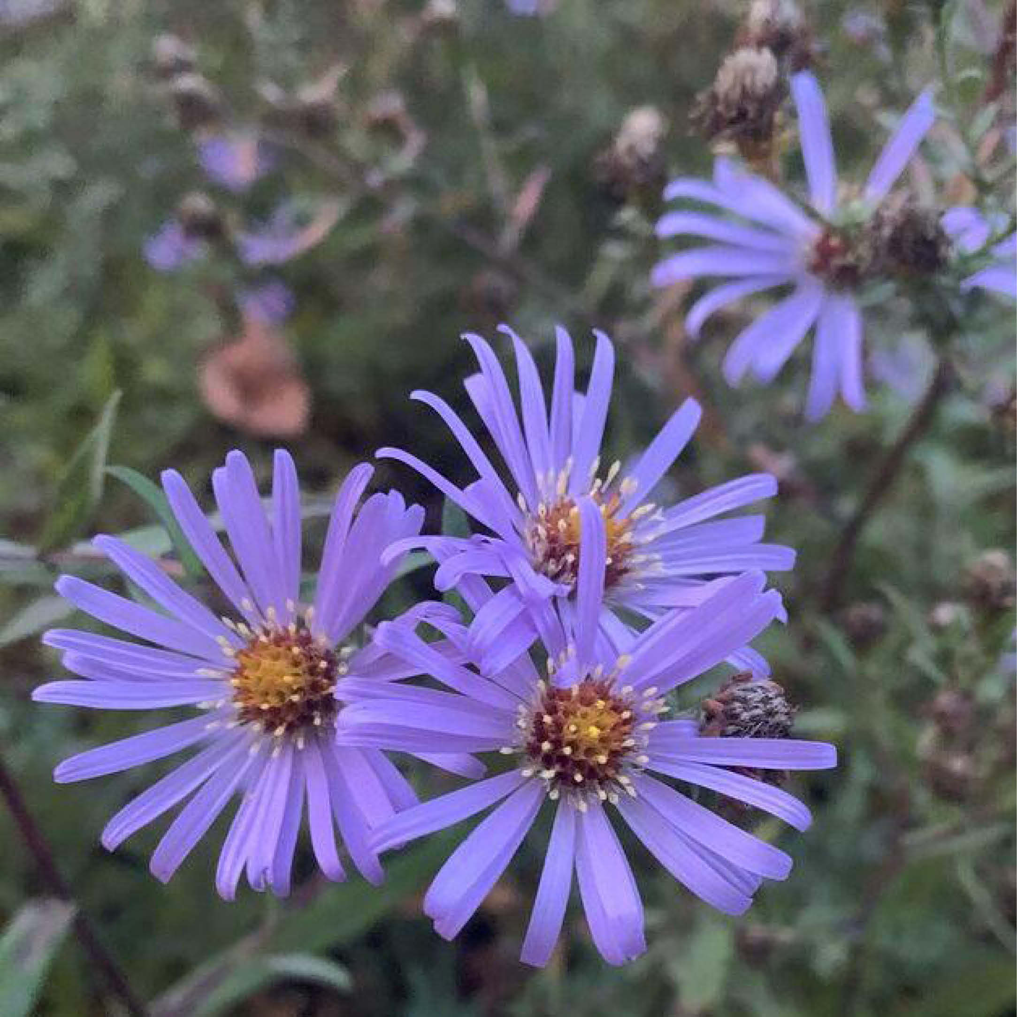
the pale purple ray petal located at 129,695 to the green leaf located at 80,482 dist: 0.027 metres
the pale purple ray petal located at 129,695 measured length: 0.015 metres
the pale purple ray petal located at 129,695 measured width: 0.002 metres
